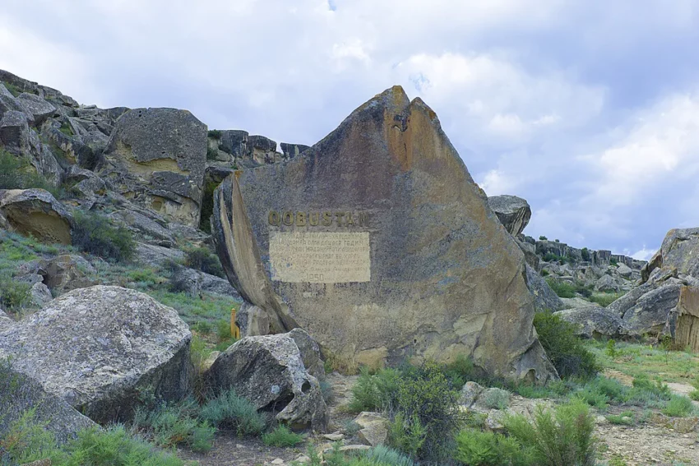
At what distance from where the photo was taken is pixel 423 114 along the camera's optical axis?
7.59 m

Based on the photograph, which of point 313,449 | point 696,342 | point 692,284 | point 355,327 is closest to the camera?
point 313,449

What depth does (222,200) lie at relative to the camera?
755 centimetres

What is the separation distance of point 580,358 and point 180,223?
1755 cm

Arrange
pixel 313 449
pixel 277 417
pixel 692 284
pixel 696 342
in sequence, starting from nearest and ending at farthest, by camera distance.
pixel 313 449 → pixel 277 417 → pixel 696 342 → pixel 692 284

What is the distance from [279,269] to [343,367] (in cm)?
149

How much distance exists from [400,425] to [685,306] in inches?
462

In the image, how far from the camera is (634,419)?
6.08 m

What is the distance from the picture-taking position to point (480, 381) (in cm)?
704

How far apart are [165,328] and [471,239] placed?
4145 millimetres

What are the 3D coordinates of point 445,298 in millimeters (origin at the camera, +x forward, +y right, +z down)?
(7312, 1214, 834)

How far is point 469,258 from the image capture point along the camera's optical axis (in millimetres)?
7332

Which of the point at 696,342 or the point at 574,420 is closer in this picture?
the point at 574,420

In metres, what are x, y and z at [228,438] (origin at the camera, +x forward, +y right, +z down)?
(4.52, -0.95, 1.61)

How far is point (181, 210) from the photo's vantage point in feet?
77.7

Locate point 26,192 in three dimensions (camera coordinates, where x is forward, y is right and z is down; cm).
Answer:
(1409, -788, -98)

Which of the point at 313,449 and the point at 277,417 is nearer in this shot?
the point at 313,449

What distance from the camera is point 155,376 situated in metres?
4.33

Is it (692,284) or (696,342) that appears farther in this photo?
(692,284)

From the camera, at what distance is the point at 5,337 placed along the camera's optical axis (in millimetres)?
4223

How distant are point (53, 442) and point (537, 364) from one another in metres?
5.83

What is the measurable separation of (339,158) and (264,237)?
1.41 m

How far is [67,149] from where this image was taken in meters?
23.2
